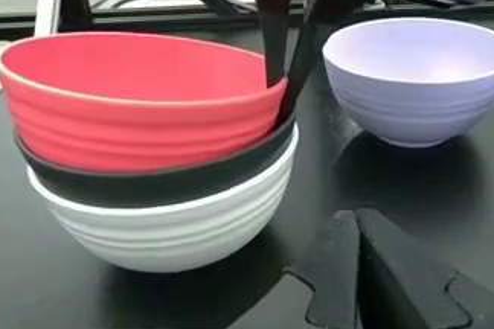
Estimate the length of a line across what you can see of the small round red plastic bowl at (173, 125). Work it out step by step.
Physical size ≈ 12.4 cm
Edges: (8, 102), (279, 102)
Size in the image = 279 − 8 = 271 px
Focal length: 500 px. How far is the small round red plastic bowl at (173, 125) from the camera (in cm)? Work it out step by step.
Depth = focal length × physical size / size in the image = 500 × 12.4 / 271 = 22.9 cm
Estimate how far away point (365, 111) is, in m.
0.358
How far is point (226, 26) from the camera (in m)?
0.671
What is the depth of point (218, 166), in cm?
22.5
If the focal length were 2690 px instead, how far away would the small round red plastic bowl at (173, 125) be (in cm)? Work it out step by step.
Depth = focal length × physical size / size in the image = 2690 × 12.4 / 271 = 123.1 cm
